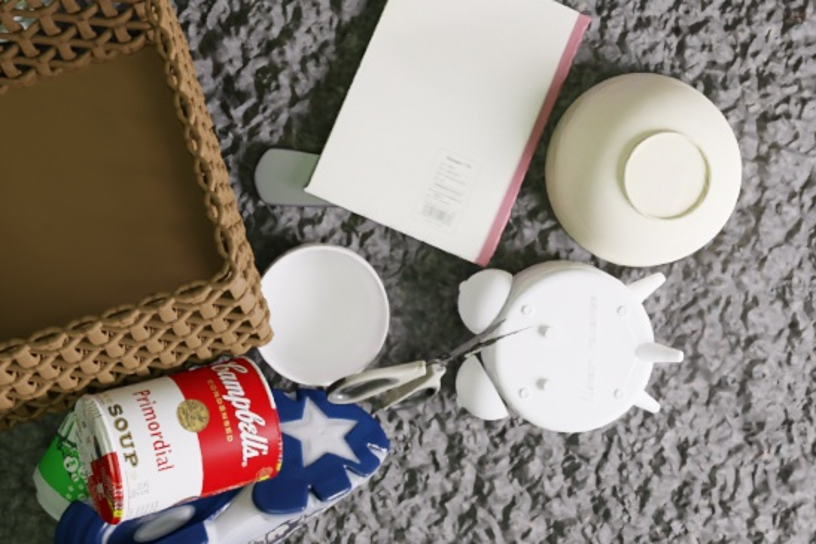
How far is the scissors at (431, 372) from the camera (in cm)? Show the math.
Edge pixels: (326, 397), (545, 326)
Physical span parallel to the image plane ≈ 16.8 cm
Span in the image = √((545 − 326)² + (397 − 326)²) = 230 px
Focal length ≈ 1370 px
Depth = focal length × physical span ÷ span in the image = 1370 × 16.8 ÷ 230 = 100.1 cm
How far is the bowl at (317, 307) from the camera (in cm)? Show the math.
Edge pixels: (323, 243), (323, 387)
Physical span parallel to the image plane ≈ 10.8 cm
Span in the image = 387 − 243 = 144 px
Depth = focal length × physical span ÷ span in the image = 1370 × 10.8 ÷ 144 = 102.8 cm
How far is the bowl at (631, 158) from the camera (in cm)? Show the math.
Edge pixels: (544, 169), (742, 169)
Physical span parallel to the image plane ≈ 14.8 cm
Span in the image = 742 − 544 = 198 px
Depth = focal length × physical span ÷ span in the image = 1370 × 14.8 ÷ 198 = 102.4 cm
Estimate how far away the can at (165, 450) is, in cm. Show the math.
Edge pixels: (82, 463), (278, 413)
Physical span parallel to the image plane ≈ 13.6 cm
Span in the image = √((278 − 82)² + (463 − 413)²) = 202 px
Depth = focal length × physical span ÷ span in the image = 1370 × 13.6 ÷ 202 = 92.2 cm
